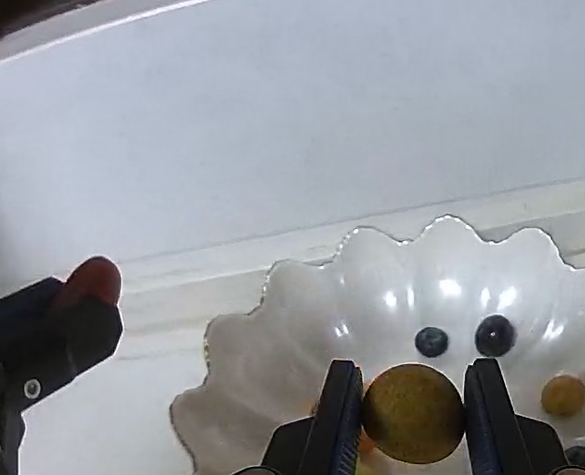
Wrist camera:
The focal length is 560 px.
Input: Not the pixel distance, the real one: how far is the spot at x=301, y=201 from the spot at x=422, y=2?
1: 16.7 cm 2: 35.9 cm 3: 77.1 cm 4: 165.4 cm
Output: 1
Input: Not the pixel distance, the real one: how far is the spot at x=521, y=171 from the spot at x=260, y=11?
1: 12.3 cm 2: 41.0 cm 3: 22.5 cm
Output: 3
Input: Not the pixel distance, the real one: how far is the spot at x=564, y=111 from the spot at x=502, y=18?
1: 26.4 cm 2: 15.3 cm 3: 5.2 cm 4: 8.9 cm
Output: 4
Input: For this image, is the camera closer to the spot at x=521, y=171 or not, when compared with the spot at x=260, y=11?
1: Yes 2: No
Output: 2
